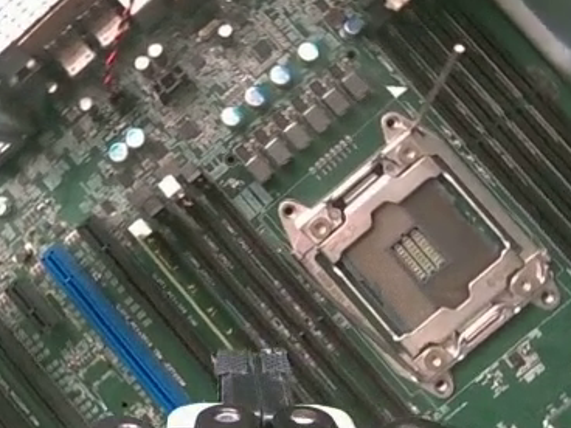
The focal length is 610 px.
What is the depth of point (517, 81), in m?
0.246
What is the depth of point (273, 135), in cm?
25.6
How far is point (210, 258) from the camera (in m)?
0.254
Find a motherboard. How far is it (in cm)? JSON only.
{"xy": [321, 162], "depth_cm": 25.5}
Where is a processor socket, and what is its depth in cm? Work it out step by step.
Location: (411, 247)
Endpoints: (350, 177), (491, 334)
Size in the image = sqrt((491 - 350)^2 + (334 - 177)^2) = 211 px
Real size: about 8.4 cm
Distance = focal length * real size / size in the image = 610 * 8.4 / 211 = 24.3 cm
